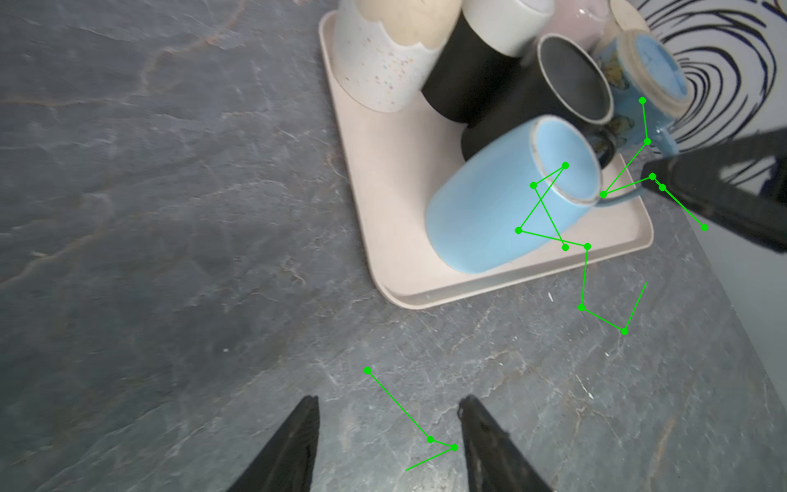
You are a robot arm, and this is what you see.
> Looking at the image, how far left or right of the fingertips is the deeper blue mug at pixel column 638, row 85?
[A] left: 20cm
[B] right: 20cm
B
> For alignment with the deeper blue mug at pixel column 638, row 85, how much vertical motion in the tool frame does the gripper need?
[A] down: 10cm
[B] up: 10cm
B
